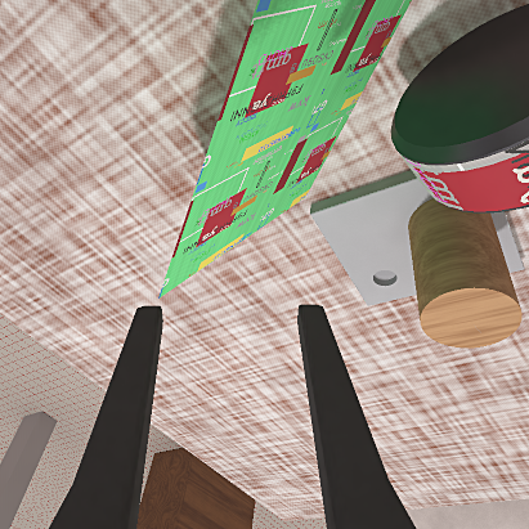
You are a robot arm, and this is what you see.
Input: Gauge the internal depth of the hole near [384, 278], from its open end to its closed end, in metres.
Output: 0.005 meters
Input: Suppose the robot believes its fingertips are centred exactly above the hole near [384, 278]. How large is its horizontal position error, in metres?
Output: 0.144 meters
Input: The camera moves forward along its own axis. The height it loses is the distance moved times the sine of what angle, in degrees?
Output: 44 deg
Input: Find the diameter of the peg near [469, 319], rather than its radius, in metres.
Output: 0.043 meters
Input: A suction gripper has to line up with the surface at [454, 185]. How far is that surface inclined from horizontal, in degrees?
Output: 39 deg
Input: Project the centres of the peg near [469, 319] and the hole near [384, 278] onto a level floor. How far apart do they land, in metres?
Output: 0.054 meters
